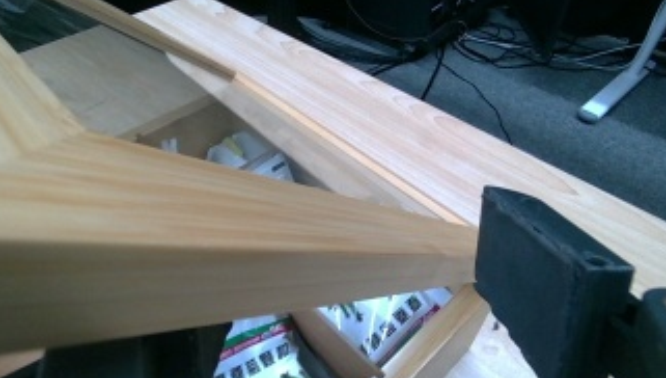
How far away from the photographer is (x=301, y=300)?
0.086 meters

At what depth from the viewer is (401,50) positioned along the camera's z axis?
5.727ft

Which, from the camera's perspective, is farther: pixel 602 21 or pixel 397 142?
pixel 602 21

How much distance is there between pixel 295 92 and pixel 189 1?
0.267m

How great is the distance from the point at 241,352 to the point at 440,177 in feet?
0.758

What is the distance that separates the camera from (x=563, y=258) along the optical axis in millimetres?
72

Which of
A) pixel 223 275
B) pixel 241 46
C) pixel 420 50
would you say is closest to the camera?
pixel 223 275

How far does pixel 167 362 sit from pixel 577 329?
0.063m

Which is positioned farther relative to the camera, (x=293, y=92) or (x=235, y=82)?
(x=293, y=92)

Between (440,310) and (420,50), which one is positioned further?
(420,50)

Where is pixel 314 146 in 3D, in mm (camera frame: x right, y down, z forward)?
(-12, -27, 288)

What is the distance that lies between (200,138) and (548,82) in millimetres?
1666

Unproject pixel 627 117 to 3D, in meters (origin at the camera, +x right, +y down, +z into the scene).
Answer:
(0.996, -0.242, 1.542)

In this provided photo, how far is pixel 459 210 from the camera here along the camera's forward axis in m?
0.349

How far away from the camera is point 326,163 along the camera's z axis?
0.281 m

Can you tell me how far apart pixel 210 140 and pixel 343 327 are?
173mm

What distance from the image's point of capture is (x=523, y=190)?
366 millimetres

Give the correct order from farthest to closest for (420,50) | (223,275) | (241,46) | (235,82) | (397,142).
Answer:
(420,50) > (241,46) > (397,142) > (235,82) > (223,275)

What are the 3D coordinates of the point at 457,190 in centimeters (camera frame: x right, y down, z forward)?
(9.9, 0.1, 36.4)

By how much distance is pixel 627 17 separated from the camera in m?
1.793

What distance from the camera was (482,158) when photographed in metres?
0.392

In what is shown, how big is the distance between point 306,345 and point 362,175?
10.4cm

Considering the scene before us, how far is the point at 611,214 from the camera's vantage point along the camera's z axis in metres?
0.350
